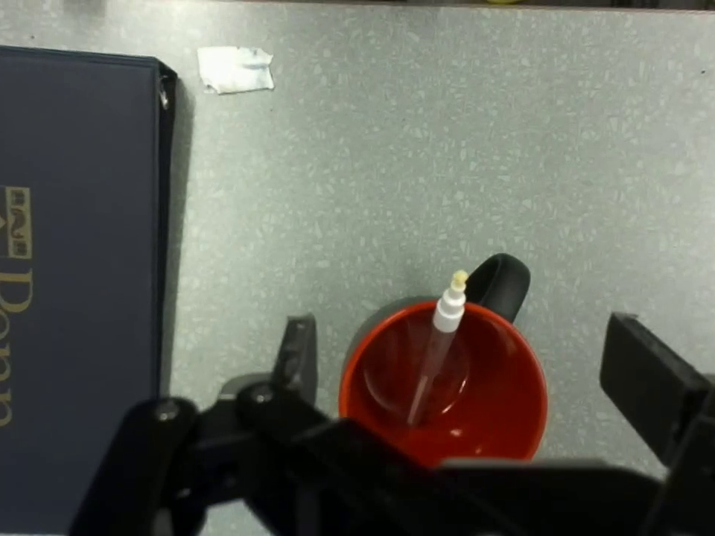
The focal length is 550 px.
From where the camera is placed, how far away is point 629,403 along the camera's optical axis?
146 millimetres

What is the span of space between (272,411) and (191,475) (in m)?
0.019

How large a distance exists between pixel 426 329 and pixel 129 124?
190 mm

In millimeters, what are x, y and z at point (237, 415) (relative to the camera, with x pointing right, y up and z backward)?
(-25, -30, -112)

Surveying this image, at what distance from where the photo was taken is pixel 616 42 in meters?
0.314

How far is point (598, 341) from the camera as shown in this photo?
0.328 metres

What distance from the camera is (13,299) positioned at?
0.288m

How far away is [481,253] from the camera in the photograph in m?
0.323

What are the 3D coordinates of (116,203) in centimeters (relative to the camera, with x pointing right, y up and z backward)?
(-12.5, 3.3, -28.2)

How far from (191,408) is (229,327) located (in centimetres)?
21.4

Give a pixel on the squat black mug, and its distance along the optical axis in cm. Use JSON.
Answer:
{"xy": [491, 386], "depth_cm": 28.9}

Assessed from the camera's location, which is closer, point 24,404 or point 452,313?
point 452,313

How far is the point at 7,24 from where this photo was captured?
0.301 meters

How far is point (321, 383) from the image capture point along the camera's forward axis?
325 mm

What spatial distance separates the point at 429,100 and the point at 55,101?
0.196m

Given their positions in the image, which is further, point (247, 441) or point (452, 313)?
point (452, 313)

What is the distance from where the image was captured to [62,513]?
30.9 cm

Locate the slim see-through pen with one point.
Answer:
(437, 347)

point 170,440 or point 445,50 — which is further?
point 445,50
